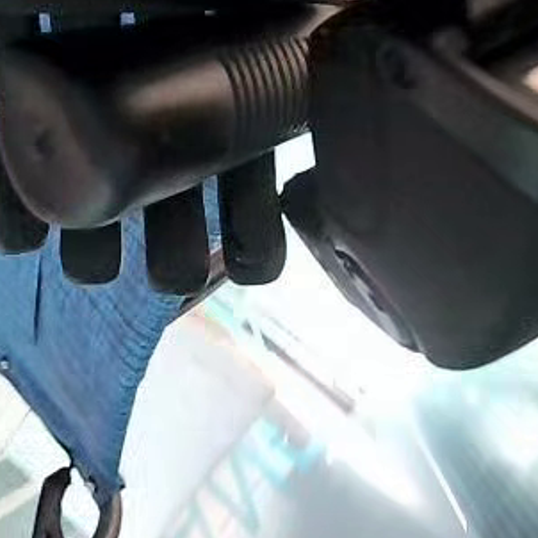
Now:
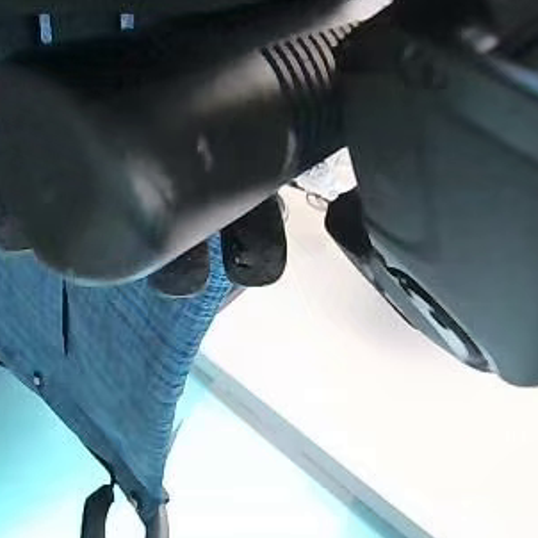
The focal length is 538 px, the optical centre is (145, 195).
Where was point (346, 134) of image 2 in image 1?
on the gripper
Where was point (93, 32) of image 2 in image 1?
on the gripper
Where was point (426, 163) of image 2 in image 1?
on the gripper
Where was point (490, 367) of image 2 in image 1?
on the gripper
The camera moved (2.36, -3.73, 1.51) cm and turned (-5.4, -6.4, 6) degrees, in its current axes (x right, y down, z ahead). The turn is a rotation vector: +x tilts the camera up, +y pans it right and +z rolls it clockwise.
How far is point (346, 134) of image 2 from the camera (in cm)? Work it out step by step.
In image 1: it moves with the camera, so can't triangulate
Estimated depth ≈ 7.5 cm
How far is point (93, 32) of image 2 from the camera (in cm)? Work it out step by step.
In image 1: it moves with the camera, so can't triangulate
Estimated depth ≈ 8.0 cm
